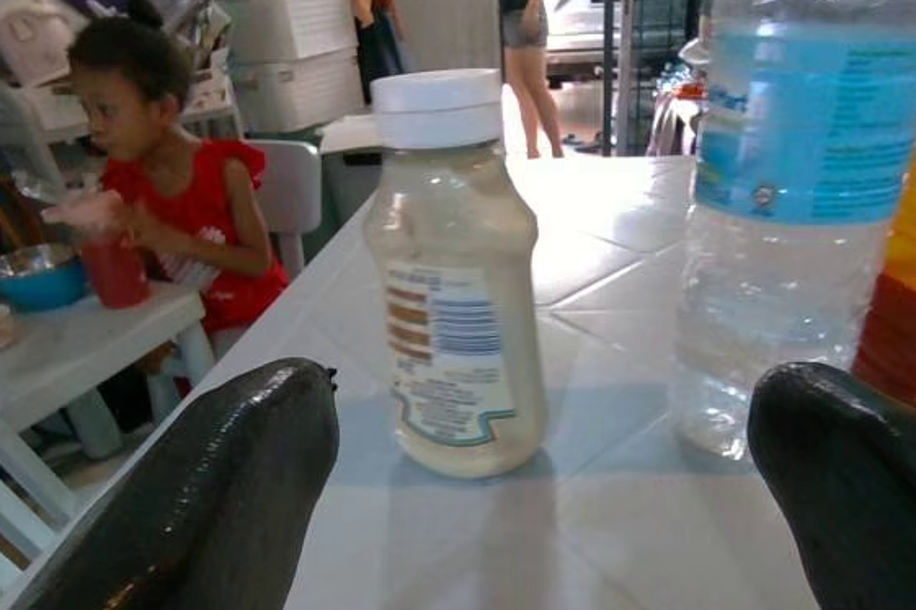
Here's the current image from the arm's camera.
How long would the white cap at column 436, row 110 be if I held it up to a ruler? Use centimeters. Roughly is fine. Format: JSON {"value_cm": 4}
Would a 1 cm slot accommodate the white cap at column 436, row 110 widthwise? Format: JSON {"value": false}
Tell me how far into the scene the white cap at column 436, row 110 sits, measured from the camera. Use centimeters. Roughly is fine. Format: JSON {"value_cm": 20}
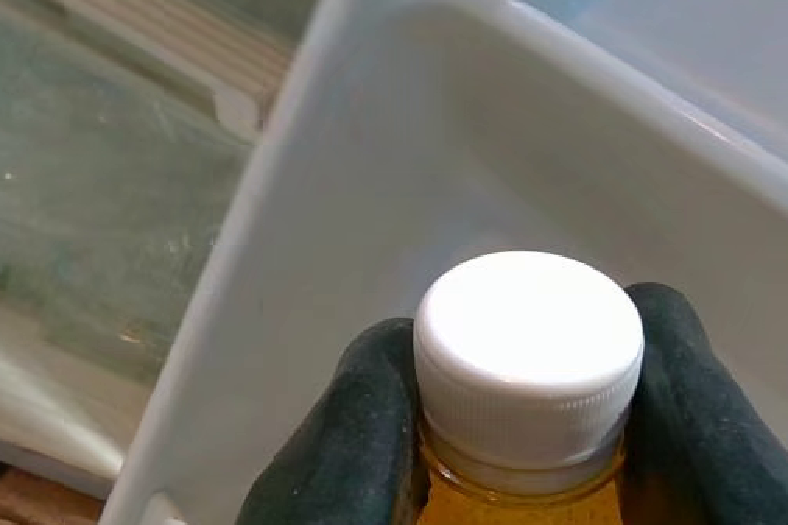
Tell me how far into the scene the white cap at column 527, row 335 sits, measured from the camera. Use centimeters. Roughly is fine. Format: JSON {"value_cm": 7}
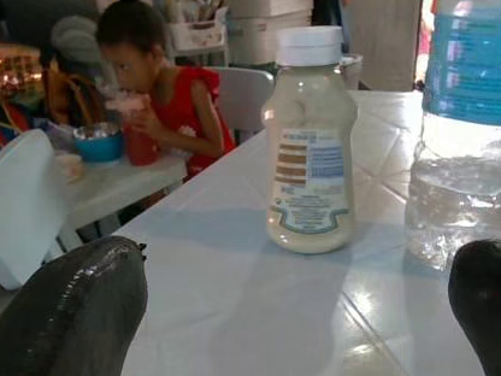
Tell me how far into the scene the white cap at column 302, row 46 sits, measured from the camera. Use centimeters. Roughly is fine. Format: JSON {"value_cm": 28}
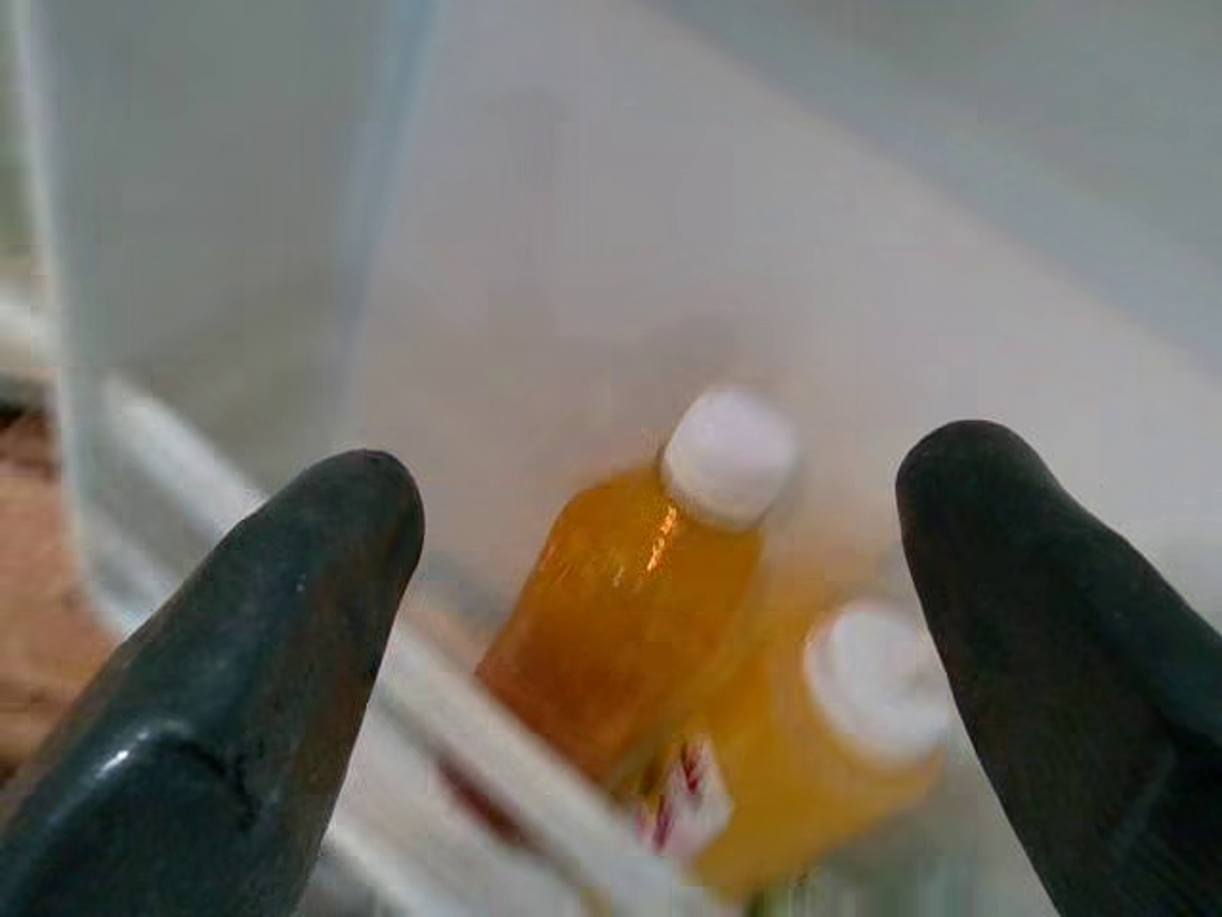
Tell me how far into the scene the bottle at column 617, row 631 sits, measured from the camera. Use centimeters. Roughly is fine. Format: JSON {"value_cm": 20}
